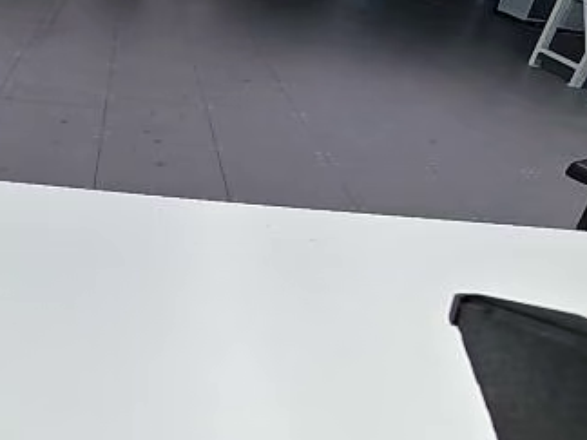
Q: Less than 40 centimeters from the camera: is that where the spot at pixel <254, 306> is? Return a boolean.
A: true
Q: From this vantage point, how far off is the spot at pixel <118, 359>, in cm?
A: It's roughly 27.2 centimeters from the lens.
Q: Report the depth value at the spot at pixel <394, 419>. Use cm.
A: 28.8 centimeters or so.
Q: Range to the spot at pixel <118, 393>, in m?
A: The spot at pixel <118, 393> sits about 0.254 meters away.
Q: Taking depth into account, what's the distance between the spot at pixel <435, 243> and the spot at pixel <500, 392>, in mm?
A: I get 387 millimeters.
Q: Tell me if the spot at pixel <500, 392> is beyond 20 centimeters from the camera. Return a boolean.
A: false
